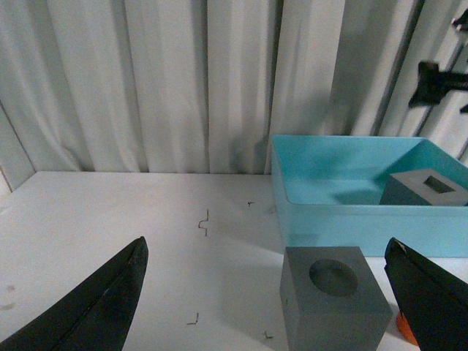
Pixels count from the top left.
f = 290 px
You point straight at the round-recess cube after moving 8.9 cm to the right and 17.3 cm down.
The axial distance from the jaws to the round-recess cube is 11.2 cm.
